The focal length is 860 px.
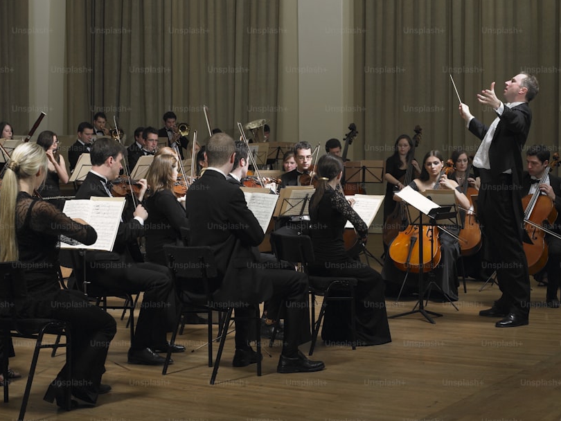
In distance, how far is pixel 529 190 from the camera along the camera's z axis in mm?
6978

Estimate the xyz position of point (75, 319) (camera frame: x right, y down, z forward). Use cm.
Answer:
(-88, 47, 371)

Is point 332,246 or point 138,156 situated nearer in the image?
point 332,246

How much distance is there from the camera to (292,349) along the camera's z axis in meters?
4.54

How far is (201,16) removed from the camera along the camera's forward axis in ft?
42.4

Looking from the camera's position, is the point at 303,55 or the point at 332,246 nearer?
the point at 332,246

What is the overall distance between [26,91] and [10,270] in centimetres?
1026

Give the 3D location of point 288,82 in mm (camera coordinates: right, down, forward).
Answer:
(116, -1876, 12556)

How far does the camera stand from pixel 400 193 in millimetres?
5784

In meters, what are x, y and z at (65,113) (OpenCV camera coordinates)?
(-3.43, -1.55, 13.66)

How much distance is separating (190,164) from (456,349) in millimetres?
4798

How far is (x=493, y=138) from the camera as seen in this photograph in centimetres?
584

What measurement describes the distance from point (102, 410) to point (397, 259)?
3.13 metres

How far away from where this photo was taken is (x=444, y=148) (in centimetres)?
1171

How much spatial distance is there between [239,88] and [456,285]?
659cm

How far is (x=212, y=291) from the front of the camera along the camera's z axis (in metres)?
4.37

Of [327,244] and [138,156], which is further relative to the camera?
[138,156]

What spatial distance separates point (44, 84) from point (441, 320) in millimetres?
9295

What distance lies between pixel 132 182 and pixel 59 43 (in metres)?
8.79

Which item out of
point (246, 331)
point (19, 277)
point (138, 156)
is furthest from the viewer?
point (138, 156)

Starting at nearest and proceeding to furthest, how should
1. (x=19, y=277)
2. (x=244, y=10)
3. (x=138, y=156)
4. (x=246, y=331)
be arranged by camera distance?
(x=19, y=277), (x=246, y=331), (x=138, y=156), (x=244, y=10)

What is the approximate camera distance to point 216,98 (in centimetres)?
1296

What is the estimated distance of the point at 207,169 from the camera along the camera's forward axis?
14.6 feet
